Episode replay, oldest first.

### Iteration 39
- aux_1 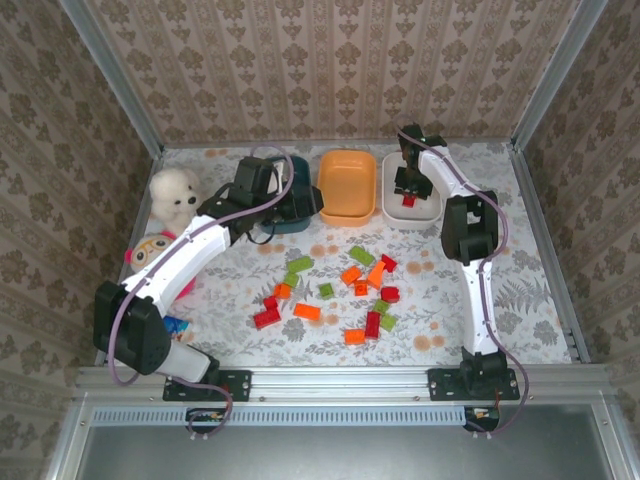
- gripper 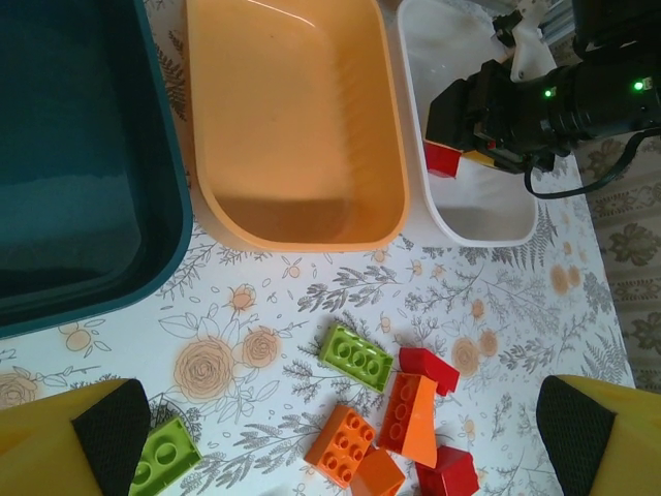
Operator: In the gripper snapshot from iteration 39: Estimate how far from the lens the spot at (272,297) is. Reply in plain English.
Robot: Its depth is about 30.8 cm.
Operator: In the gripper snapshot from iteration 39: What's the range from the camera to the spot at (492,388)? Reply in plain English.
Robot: I'd estimate 42.0 cm.

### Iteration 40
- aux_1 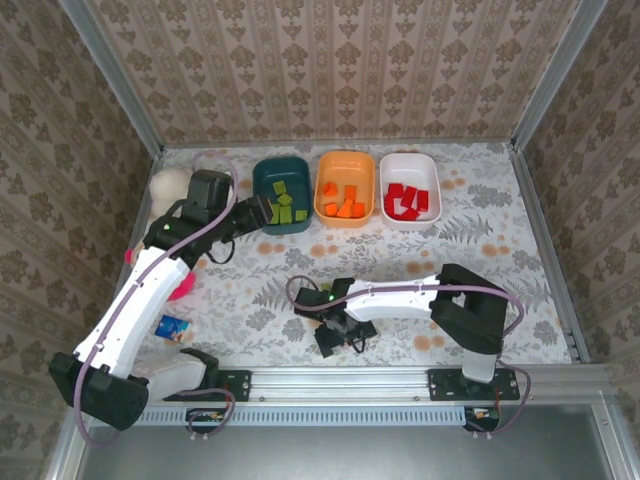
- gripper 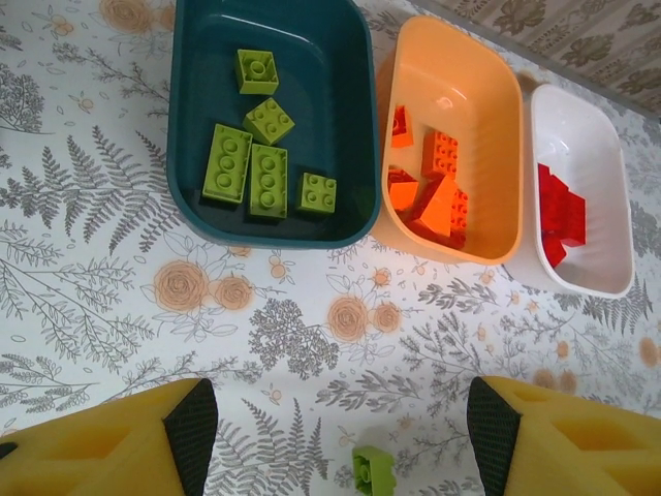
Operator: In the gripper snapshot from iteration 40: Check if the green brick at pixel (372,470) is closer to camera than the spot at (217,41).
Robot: Yes.
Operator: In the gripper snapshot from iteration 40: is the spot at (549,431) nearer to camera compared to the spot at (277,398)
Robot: Yes.
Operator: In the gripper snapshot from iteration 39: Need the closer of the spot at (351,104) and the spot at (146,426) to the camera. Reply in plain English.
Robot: The spot at (146,426) is in front.
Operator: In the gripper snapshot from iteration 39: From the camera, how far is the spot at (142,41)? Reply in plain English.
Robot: The depth is 22.9 cm.
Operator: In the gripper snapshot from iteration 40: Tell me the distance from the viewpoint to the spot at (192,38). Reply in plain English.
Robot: Roughly 34.3 cm from the viewpoint.
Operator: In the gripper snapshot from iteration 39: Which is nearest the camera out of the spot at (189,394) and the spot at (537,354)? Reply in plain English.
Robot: The spot at (189,394) is the nearer one.
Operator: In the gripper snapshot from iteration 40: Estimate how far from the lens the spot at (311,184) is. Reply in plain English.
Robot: The camera is 35.3 cm from the spot at (311,184).
